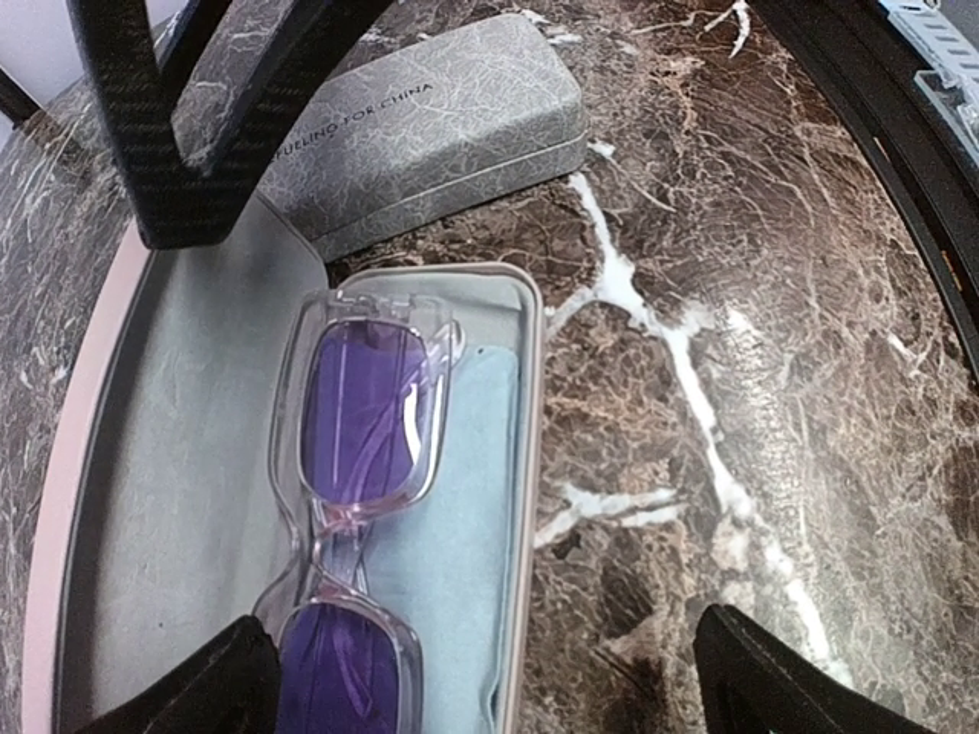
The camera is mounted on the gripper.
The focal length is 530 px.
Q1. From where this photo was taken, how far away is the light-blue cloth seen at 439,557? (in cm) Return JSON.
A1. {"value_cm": 13}

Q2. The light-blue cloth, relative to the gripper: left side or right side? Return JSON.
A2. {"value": "left"}

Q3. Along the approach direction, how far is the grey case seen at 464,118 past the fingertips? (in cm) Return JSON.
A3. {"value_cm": 11}

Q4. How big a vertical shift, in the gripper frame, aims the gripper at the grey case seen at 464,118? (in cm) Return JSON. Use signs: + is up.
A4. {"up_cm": 10}

